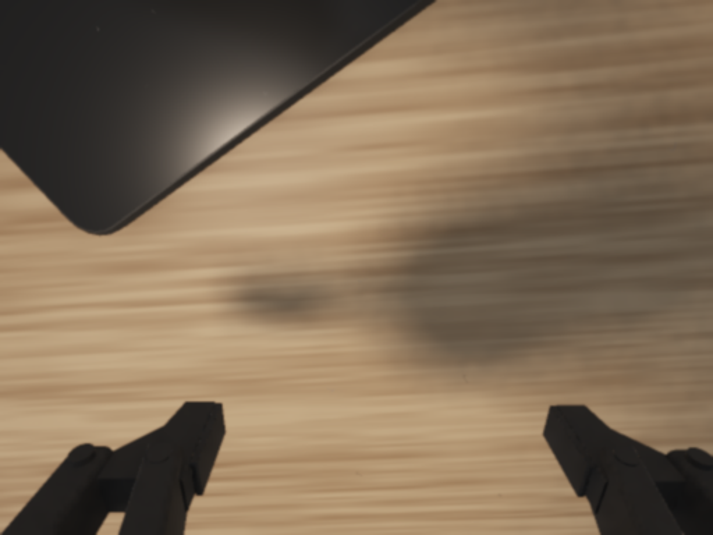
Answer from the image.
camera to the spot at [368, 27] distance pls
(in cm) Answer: Approx. 9.8 centimetres
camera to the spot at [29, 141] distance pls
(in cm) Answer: Approx. 11.1 centimetres
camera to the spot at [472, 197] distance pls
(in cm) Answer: Approx. 12.2 centimetres
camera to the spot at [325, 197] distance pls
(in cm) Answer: Approx. 12.3 centimetres
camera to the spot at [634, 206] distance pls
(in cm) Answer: Approx. 12.3 centimetres
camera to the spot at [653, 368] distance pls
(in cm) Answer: Approx. 14.5 centimetres
